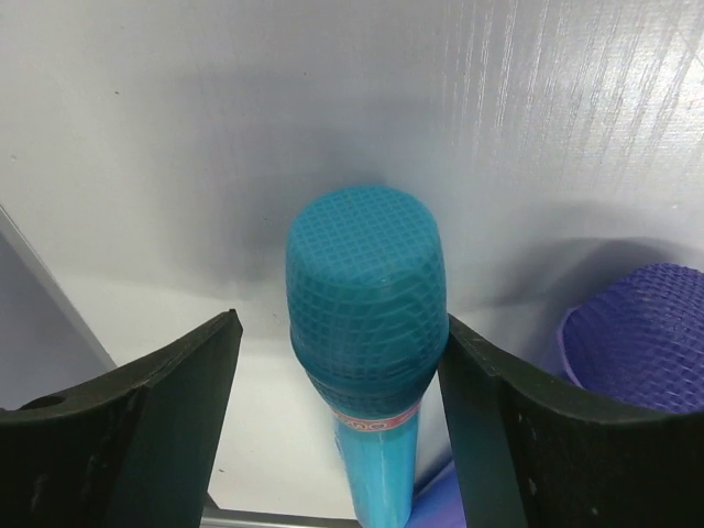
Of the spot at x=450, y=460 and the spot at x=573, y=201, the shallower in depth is the spot at x=573, y=201.
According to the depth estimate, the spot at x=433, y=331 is 0.109m from the camera.
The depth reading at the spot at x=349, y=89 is 0.106m.
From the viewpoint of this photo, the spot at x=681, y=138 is 0.105m away.
